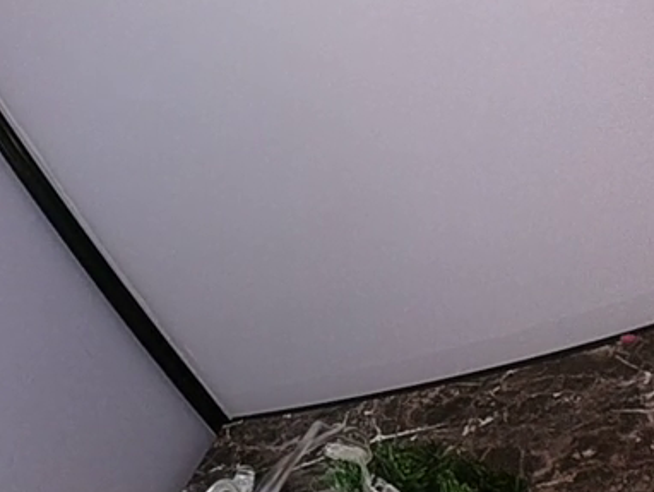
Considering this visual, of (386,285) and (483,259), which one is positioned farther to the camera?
(386,285)

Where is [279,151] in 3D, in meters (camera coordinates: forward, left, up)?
(0.754, 0.060, 0.122)

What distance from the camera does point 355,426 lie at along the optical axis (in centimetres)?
85.0

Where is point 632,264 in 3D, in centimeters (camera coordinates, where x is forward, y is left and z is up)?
(67.4, -38.6, -2.4)

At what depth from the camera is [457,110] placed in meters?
0.65

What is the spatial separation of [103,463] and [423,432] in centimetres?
50.8

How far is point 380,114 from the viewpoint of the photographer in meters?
0.68

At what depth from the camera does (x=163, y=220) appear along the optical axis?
2.880ft

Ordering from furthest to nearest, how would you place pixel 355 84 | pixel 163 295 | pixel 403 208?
pixel 163 295
pixel 403 208
pixel 355 84

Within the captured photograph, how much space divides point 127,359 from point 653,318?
833 millimetres

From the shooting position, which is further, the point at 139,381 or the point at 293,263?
the point at 139,381

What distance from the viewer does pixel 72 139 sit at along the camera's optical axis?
854 mm

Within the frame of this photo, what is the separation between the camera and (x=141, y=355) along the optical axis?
39.36 inches

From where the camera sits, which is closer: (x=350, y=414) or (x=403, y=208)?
(x=403, y=208)

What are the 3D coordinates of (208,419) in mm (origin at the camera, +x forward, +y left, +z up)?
(1071, 221, -331)

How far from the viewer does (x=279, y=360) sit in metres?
0.95

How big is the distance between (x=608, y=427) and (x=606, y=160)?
0.976 ft

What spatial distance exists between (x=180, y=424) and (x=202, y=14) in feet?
2.35

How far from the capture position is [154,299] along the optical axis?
980 millimetres

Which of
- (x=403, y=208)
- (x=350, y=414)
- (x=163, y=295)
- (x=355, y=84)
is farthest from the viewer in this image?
(x=163, y=295)

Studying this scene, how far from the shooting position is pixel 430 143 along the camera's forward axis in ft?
2.25

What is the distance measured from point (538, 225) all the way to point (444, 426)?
0.28 m

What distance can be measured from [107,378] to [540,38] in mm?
819
